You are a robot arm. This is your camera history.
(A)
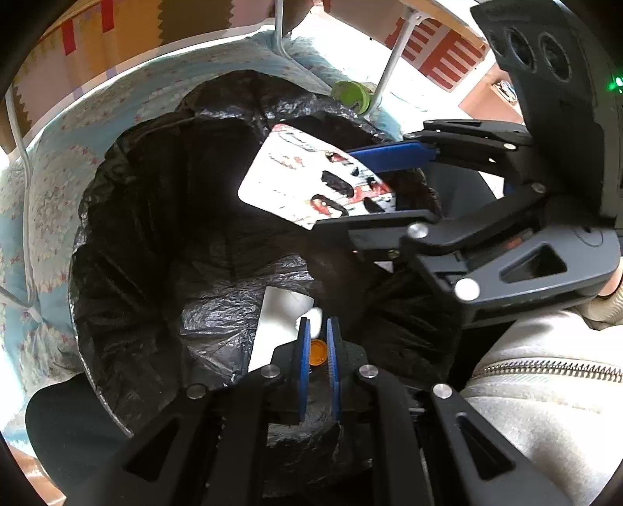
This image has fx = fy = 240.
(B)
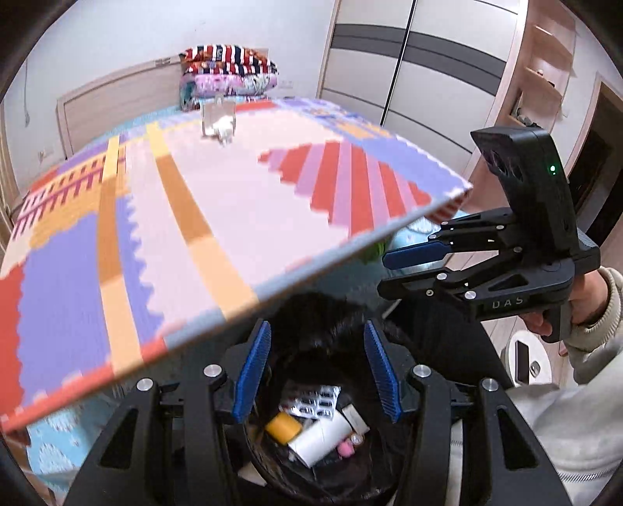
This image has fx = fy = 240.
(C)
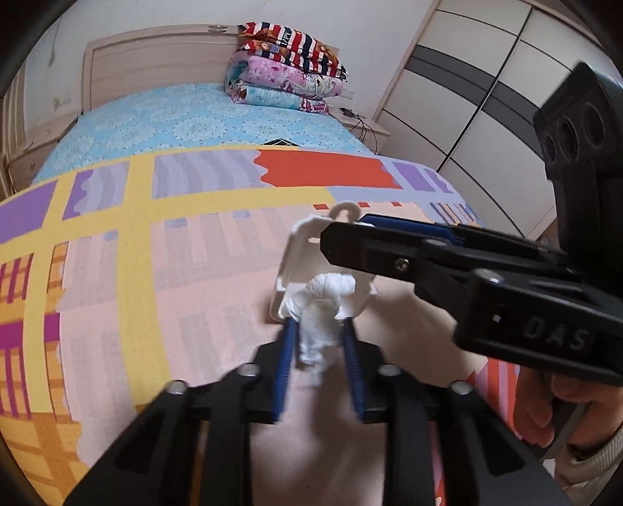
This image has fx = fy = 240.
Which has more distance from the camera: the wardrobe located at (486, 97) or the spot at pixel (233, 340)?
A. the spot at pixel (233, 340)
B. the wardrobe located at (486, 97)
B.
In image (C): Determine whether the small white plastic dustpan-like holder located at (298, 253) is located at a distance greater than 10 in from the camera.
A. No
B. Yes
A.
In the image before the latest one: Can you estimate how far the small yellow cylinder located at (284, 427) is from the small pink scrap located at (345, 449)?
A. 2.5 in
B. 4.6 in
B.
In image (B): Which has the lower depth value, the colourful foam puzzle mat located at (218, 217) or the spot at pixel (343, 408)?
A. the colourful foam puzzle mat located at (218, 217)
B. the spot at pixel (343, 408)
A.
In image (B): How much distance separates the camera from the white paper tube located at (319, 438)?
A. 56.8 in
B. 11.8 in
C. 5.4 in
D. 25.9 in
B.
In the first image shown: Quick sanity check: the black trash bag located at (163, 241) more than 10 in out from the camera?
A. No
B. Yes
A.
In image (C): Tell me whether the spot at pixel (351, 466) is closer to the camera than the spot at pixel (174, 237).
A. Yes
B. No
A.
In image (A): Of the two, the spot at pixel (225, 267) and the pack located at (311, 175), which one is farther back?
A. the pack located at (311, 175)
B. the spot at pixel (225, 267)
B.
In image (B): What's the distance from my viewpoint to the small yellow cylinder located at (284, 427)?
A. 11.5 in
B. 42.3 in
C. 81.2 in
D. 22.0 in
A.
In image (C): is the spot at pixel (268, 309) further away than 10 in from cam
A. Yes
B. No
B.
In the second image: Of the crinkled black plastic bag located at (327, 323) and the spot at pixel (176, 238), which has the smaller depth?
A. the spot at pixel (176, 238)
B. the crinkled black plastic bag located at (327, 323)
A.
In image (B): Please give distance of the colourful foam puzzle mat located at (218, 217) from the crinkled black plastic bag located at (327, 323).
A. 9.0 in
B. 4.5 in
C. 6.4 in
C.
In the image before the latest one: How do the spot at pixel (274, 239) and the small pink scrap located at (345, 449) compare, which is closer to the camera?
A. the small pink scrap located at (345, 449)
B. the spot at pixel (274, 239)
B.
